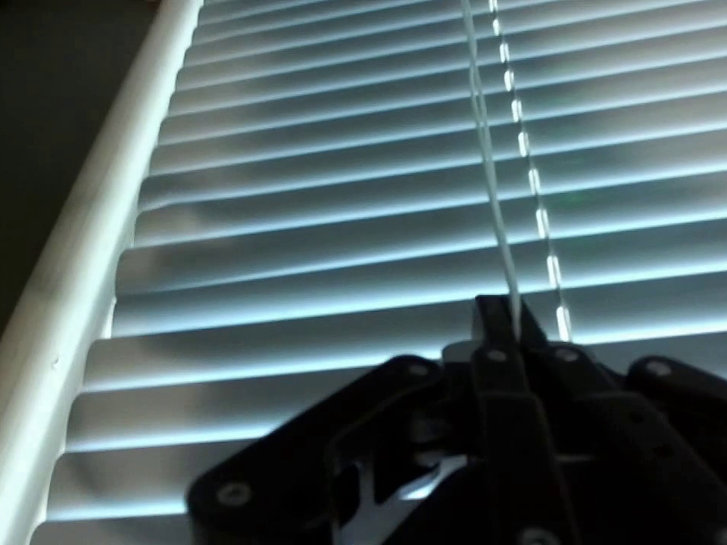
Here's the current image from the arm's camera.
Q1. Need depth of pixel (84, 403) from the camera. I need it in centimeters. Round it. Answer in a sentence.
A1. The distance between the lens and pixel (84, 403) is 25 centimeters.

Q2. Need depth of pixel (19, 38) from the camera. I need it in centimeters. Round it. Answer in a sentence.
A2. The distance between the lens and pixel (19, 38) is 53 centimeters.

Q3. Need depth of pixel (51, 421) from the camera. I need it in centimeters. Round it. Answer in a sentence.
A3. The distance between the lens and pixel (51, 421) is 24 centimeters.

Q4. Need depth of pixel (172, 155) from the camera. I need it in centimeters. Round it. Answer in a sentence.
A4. The distance between the lens and pixel (172, 155) is 35 centimeters.

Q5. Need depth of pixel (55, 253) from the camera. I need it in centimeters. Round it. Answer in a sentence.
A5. The distance between the lens and pixel (55, 253) is 30 centimeters.

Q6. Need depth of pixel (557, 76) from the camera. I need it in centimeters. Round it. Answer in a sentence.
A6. The distance between the lens and pixel (557, 76) is 32 centimeters.

